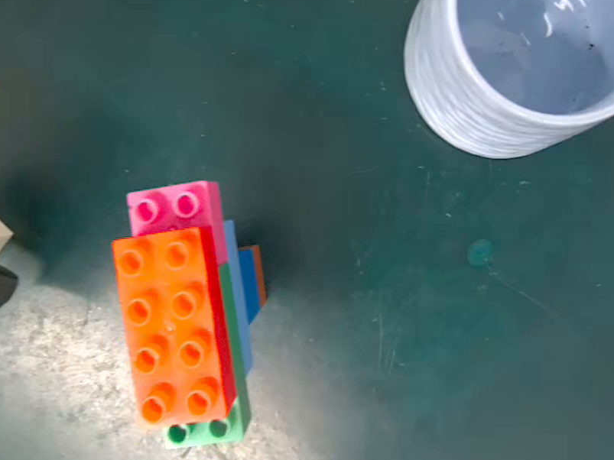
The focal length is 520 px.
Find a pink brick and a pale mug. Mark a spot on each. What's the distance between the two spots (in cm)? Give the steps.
Pink brick: at (164, 208), depth: about 20.1 cm
Pale mug: at (547, 30), depth: about 27.6 cm
Gap in the image plane: about 20.9 cm
Depth gap = 27.6 - 20.1 = 7.5 cm
Distance = sqrt(gap in the image plane^2 + depth gap^2) = sqrt(20.9^2 + 7.5^2) = 22.2 cm
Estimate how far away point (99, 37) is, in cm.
30.5
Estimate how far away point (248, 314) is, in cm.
23.8
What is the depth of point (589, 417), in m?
0.285
